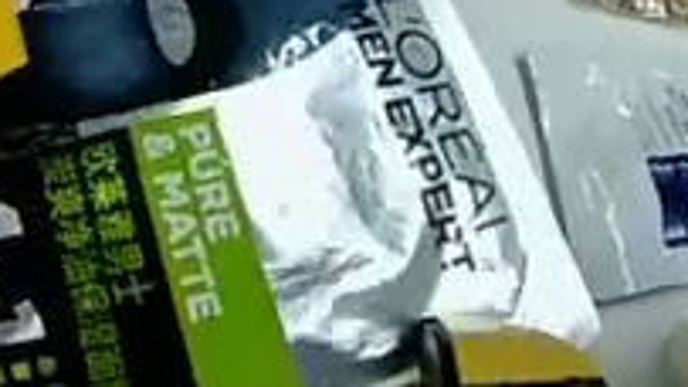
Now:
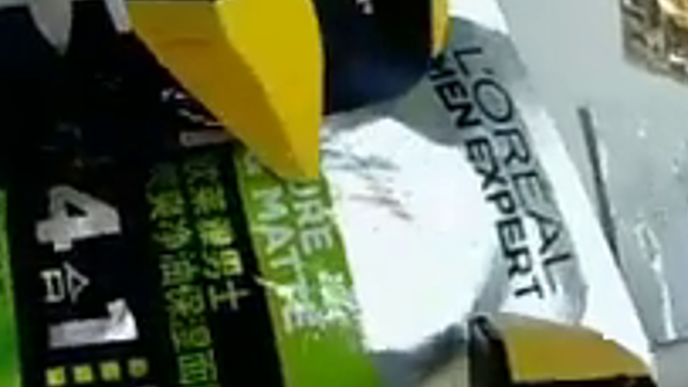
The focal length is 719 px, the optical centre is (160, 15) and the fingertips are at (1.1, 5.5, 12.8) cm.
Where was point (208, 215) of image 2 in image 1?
[108, 210]
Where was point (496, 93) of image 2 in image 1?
[422, 44]
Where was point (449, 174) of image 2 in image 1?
[368, 140]
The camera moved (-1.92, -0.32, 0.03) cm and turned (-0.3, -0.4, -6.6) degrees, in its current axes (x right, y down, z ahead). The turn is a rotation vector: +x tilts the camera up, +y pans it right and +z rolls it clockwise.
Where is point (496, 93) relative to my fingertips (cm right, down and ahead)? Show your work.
Match in image 1: (422, 44)
Lens distortion: too large to triangulate
Depth ~ 15.7 cm
Right of the camera ~ 8.0 cm
Down from the camera ~ 1.9 cm
Offset = (right, down, depth) - fingertips = (8.0, 1.9, 15.7) - (1.1, 5.5, 12.8) = (6.9, -3.6, 2.9) cm
Between the fingers? no
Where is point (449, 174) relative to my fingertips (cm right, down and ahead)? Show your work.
Match in image 1: (368, 140)
Lens distortion: too large to triangulate
Depth ~ 14.3 cm
Right of the camera ~ 6.2 cm
Down from the camera ~ 3.4 cm
Offset = (right, down, depth) - fingertips = (6.2, 3.4, 14.3) - (1.1, 5.5, 12.8) = (5.1, -2.1, 1.5) cm
Between the fingers? no
